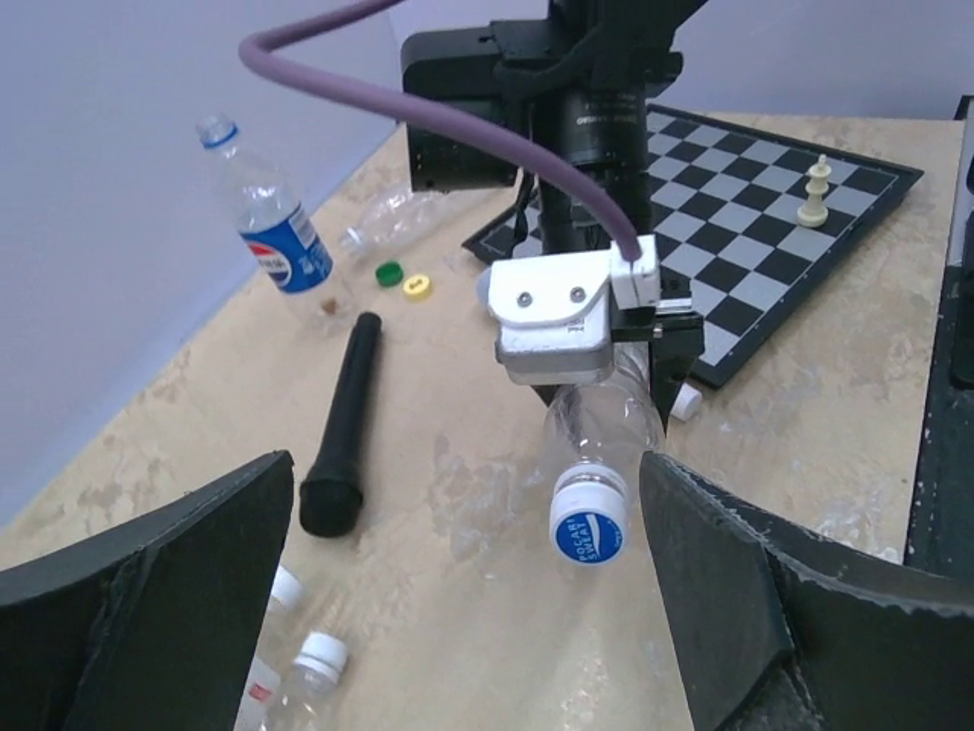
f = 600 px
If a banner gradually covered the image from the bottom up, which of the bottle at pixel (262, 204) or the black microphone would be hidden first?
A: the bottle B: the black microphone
B

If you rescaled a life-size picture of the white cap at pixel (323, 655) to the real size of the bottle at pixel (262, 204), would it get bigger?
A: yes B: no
A

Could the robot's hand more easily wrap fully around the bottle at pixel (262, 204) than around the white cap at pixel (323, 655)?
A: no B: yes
A

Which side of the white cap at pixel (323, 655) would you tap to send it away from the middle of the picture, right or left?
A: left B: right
B

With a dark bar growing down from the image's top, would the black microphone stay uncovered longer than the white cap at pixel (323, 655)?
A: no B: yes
A

